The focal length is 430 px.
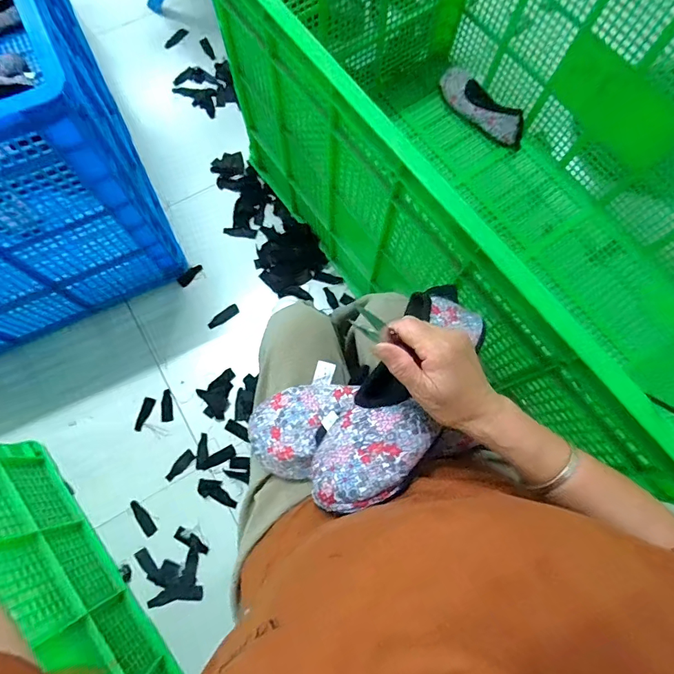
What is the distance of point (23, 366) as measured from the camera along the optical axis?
37.92 inches

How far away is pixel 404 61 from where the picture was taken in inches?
47.96

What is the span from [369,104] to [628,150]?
2.763ft

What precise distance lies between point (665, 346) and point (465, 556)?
1.306 metres

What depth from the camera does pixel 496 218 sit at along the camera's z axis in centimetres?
109.3

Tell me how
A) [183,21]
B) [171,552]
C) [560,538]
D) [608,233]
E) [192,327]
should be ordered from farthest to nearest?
[183,21] > [608,233] > [192,327] > [171,552] > [560,538]

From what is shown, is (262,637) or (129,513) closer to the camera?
(262,637)

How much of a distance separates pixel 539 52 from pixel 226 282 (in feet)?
3.076

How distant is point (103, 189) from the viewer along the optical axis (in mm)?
693

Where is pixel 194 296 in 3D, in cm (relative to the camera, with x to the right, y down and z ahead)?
(-33.6, -9.5, 101.3)

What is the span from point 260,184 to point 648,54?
2.870 ft

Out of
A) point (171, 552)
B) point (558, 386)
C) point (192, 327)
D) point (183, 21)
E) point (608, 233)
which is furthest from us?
point (183, 21)

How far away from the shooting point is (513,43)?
107.4 cm

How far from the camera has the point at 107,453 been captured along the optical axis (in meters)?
0.899

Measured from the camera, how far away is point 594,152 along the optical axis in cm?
107.9

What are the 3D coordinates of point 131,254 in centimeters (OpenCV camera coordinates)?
(-43.1, -17.3, 90.1)

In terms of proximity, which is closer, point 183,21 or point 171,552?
point 171,552

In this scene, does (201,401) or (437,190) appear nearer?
(437,190)

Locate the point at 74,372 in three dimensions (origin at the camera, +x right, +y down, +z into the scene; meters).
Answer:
(-0.585, 0.079, 0.953)

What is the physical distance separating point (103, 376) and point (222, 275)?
1.148ft

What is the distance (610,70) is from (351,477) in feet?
3.555

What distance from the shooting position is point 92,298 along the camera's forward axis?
3.081 ft

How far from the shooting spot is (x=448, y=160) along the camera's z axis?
1.152 meters
